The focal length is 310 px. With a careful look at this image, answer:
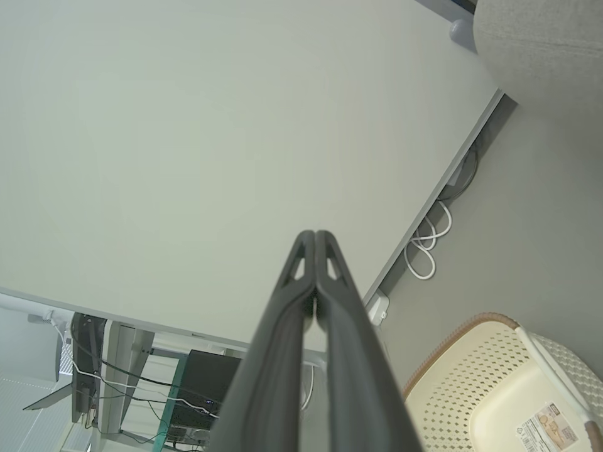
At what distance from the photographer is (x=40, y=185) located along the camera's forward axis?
0.67 m

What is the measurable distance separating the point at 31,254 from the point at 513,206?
1.10 meters

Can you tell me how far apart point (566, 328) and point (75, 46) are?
94.5 centimetres

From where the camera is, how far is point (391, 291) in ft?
3.01

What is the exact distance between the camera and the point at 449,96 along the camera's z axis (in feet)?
2.04

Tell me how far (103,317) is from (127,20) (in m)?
0.76

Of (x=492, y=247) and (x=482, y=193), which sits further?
(x=482, y=193)

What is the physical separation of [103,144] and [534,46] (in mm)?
717

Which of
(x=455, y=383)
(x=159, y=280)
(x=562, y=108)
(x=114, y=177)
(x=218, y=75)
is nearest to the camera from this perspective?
(x=562, y=108)

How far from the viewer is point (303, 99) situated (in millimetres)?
609

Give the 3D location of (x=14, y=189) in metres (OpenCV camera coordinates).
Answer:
(-0.622, -0.078, 0.669)

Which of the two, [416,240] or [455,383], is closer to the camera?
[455,383]

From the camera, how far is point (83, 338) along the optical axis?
96.4 centimetres

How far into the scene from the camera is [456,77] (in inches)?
23.79

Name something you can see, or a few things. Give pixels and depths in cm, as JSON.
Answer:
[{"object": "basket", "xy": [515, 389], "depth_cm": 47.3}]

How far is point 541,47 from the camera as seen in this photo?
0.23m

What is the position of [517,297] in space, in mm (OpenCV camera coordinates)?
(393, 131, 532)

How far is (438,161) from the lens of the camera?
2.279ft
